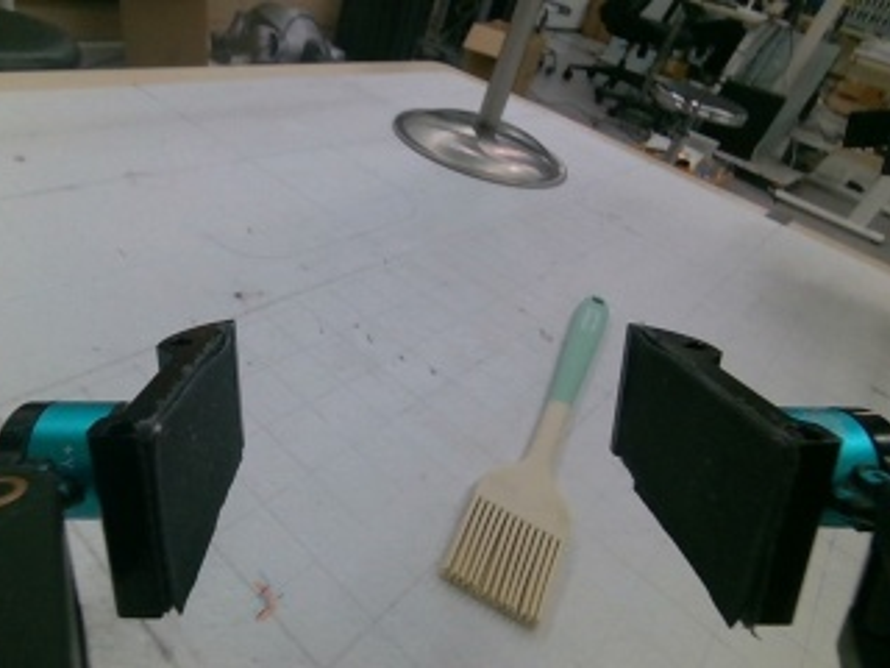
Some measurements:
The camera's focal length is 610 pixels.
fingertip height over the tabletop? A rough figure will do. 3 in
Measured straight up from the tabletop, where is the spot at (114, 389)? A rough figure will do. 0 in
